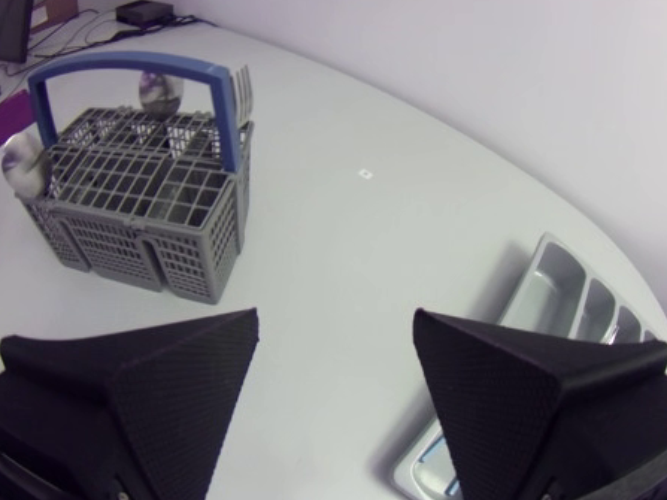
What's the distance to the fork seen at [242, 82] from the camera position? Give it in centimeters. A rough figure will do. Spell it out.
twenty-three centimetres
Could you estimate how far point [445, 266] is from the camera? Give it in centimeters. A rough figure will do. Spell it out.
forty centimetres
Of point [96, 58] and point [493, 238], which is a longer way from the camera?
point [493, 238]
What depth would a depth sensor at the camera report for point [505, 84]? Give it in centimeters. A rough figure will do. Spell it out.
fifty-one centimetres
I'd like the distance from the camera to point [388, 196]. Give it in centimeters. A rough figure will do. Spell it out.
forty-six centimetres
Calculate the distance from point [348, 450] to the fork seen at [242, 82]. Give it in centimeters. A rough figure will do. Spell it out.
thirty-one centimetres
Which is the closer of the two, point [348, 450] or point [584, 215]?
point [348, 450]
